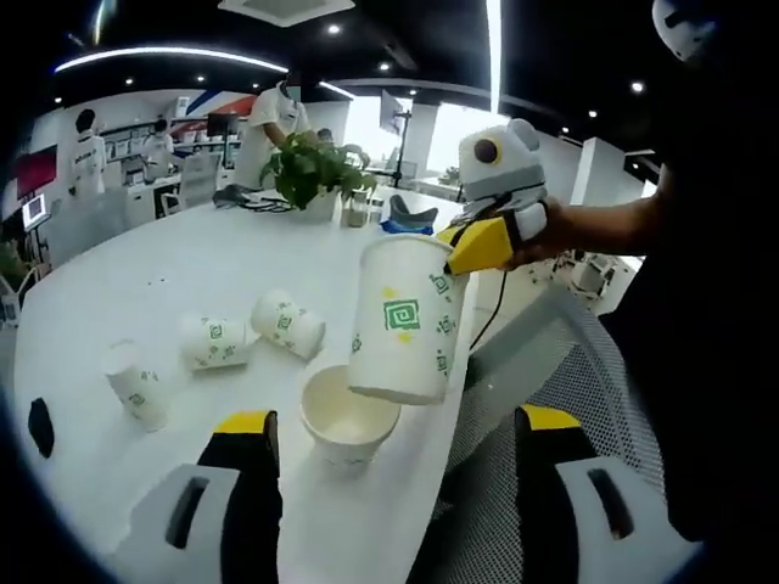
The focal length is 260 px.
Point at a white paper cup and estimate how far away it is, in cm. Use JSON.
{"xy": [409, 304], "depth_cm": 12.6}
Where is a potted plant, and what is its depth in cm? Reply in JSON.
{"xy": [309, 170], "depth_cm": 67.5}
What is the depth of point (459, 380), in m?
0.33
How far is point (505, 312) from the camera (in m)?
2.12
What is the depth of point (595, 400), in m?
0.16
